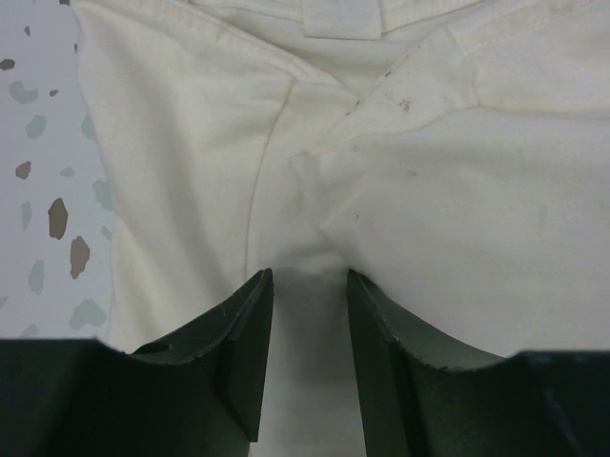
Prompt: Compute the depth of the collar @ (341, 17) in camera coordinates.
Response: ~153 mm

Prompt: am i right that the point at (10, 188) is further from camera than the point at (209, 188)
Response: yes

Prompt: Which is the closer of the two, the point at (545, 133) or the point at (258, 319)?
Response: the point at (258, 319)

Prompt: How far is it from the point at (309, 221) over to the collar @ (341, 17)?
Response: ~86 mm

